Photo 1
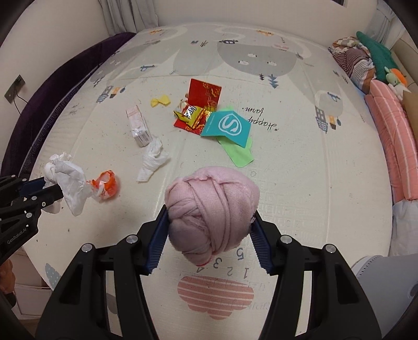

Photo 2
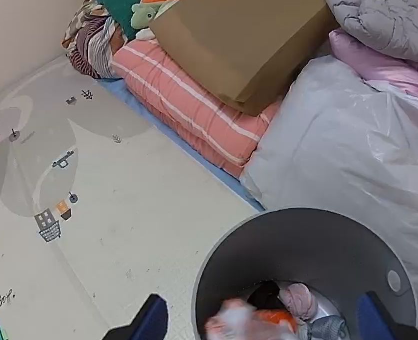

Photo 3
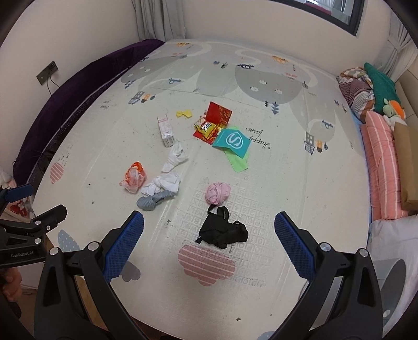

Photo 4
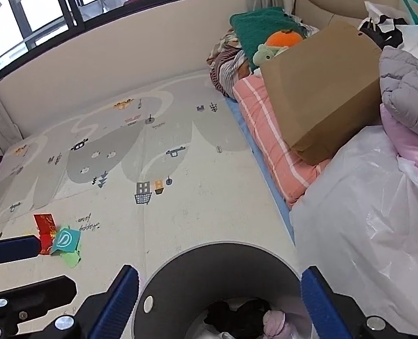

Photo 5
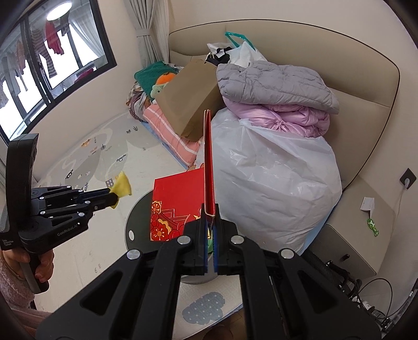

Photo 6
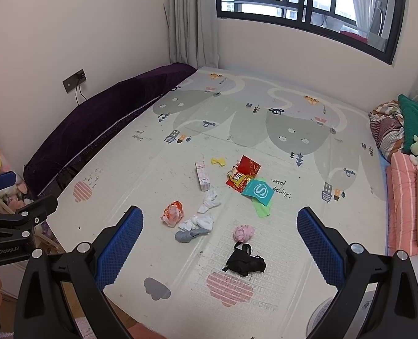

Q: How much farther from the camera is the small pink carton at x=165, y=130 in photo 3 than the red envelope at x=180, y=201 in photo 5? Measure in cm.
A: 35.0 centimetres.
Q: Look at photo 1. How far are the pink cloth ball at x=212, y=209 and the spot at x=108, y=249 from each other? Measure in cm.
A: About 6.5 centimetres.
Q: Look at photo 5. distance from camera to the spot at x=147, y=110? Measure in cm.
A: About 92.1 centimetres.
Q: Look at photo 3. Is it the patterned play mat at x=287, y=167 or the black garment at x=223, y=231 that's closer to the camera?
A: The black garment.
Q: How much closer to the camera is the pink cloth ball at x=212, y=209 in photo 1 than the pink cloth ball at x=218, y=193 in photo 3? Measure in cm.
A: 33.8 centimetres.
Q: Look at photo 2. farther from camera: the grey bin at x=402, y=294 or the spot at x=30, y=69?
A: The spot at x=30, y=69.
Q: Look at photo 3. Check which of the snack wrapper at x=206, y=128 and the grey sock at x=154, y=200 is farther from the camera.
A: The snack wrapper.
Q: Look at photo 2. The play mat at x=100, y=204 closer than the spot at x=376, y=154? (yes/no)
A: No.
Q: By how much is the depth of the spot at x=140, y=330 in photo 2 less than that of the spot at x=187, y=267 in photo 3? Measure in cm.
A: 28.9 centimetres.
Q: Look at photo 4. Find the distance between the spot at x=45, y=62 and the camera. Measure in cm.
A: About 137.8 centimetres.
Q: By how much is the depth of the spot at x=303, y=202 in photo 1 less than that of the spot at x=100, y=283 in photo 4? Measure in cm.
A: 31.5 centimetres.
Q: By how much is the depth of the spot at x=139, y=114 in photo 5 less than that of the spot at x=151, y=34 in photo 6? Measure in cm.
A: 16.7 centimetres.
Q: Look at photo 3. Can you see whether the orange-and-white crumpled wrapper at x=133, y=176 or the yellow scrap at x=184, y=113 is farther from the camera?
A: The yellow scrap.
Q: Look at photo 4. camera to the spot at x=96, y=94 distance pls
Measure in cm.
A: About 158.3 centimetres.
